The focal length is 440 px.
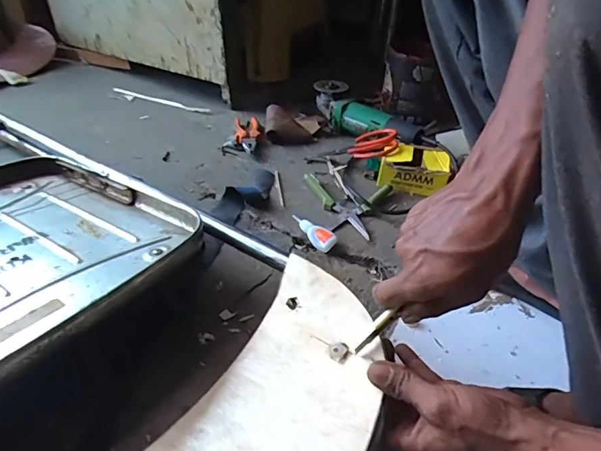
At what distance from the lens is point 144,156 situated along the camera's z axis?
0.788 metres

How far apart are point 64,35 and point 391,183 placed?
93.3 centimetres

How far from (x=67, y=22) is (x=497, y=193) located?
3.883 feet

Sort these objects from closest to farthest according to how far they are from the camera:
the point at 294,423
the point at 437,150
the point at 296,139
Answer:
1. the point at 294,423
2. the point at 437,150
3. the point at 296,139

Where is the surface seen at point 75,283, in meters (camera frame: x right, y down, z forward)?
(-0.220, 0.058, 0.440)

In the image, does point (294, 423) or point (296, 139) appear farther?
point (296, 139)

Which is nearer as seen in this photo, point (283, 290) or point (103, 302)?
point (103, 302)

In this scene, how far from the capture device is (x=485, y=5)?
402 mm

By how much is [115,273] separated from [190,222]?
0.345 ft

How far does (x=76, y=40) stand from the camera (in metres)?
1.137

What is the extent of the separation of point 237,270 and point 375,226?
0.734ft

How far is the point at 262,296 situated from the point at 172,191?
0.875 ft

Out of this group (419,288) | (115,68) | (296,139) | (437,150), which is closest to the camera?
(419,288)

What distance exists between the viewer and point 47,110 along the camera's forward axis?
90.6cm

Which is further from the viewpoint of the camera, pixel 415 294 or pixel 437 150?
pixel 437 150

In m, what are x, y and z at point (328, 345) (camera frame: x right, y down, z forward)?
(0.025, 0.110, 0.402)

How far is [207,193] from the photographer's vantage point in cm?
71.6

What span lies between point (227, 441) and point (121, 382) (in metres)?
0.115

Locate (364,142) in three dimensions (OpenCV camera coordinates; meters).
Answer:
(0.116, -0.149, 0.799)

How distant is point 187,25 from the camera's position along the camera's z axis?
3.057ft

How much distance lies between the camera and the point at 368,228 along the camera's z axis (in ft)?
2.187

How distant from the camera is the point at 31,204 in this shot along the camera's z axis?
22.88 inches

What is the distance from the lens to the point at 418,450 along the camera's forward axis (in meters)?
0.336
